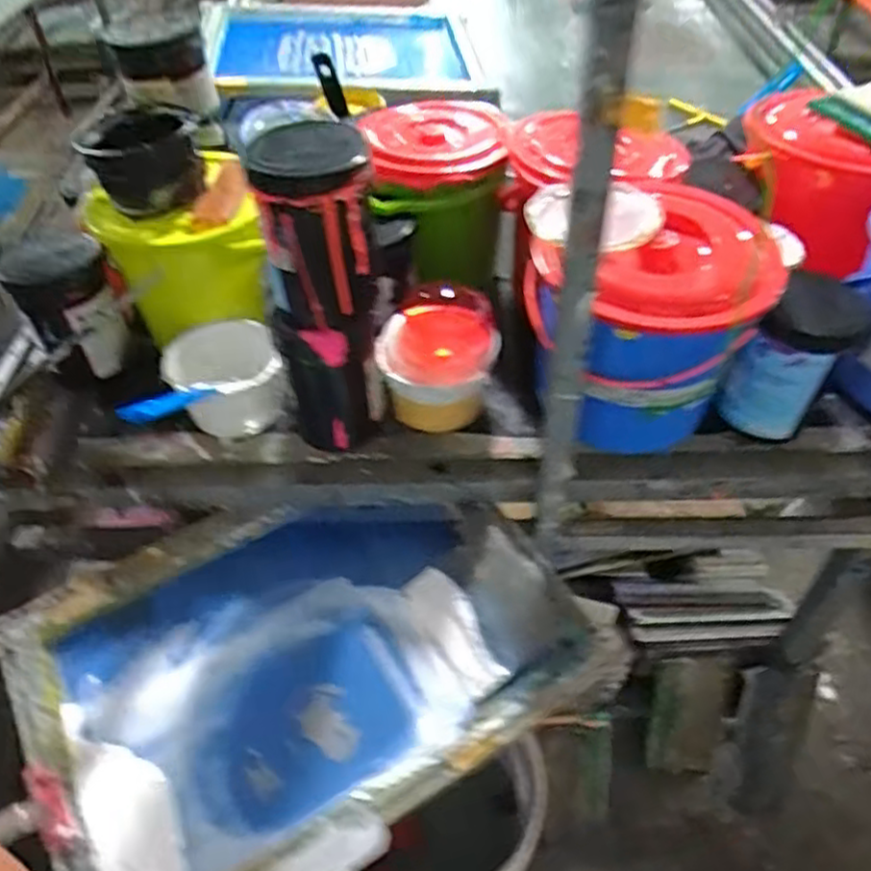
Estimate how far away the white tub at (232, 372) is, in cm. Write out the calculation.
Edge pixels: (162, 379), (287, 379)
Physical size ≈ 14.6 cm
Size in the image = 287 - 162 = 125 px
Focal length ≈ 730 px
Distance from the camera = focal length · physical size / size in the image = 730 · 14.6 / 125 = 85.3 cm
